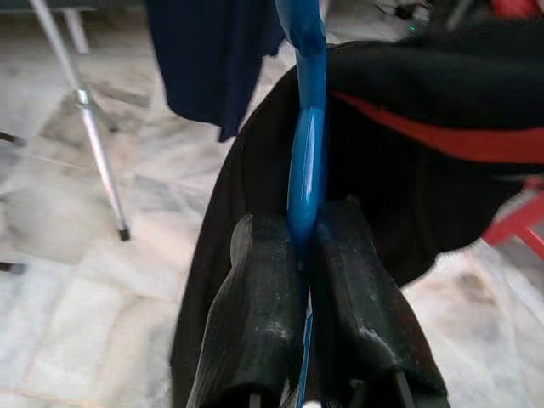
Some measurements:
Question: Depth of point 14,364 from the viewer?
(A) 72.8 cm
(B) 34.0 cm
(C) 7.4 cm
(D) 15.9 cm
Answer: (A)

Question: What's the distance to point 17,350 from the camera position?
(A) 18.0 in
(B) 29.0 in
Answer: (B)

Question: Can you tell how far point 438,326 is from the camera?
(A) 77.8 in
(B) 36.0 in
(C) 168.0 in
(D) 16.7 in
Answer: (B)

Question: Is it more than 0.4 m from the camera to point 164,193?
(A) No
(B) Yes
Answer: (B)

